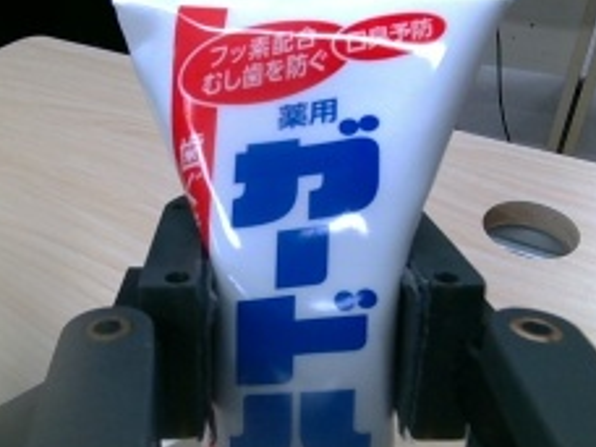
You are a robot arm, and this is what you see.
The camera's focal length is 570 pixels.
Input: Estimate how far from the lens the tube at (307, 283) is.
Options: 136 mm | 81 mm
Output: 81 mm
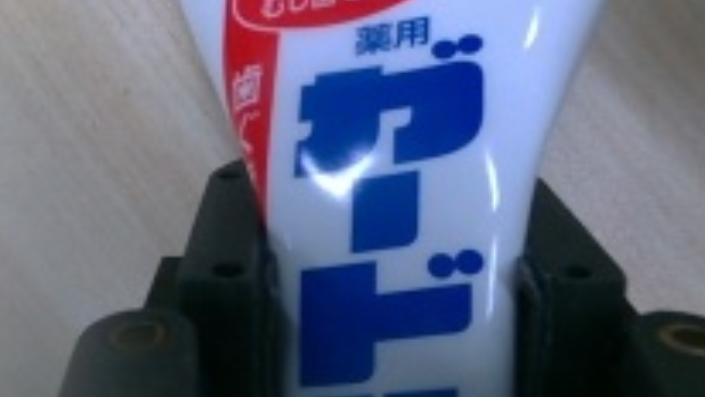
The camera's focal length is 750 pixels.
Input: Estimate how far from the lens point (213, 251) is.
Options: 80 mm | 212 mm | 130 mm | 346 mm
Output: 80 mm
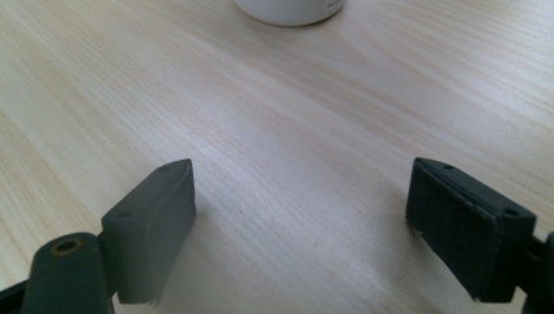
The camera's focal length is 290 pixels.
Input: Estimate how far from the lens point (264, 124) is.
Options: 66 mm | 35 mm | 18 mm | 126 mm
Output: 126 mm
